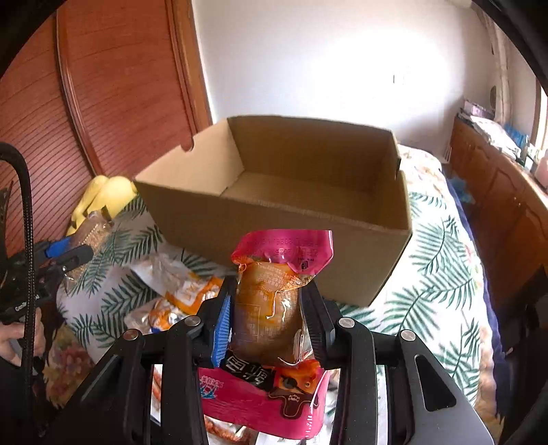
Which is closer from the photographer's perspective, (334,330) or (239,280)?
(334,330)

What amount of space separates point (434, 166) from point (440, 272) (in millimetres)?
1034

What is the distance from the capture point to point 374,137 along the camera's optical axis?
276mm

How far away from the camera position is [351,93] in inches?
58.86

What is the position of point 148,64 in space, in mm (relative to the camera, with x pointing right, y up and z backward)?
(-607, 822, -693)

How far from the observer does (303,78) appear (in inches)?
60.46

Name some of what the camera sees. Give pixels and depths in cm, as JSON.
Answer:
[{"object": "pink snack pouch", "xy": [274, 298], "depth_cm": 9.4}, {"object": "bedspread", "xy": [442, 267], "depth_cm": 21.8}]

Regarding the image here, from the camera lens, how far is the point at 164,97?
88.4cm

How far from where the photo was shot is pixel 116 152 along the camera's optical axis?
721 mm

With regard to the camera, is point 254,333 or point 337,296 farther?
point 337,296

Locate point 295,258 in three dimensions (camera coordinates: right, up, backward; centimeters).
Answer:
(1.4, -1.6, -10.6)

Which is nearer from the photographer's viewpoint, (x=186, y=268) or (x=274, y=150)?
(x=186, y=268)

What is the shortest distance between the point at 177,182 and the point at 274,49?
189.8 centimetres

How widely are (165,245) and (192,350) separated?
0.913ft

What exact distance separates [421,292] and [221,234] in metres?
0.249

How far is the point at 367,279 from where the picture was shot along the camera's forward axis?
6.56 inches

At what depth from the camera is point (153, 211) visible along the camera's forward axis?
9.84 inches

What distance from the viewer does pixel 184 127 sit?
3.618 ft
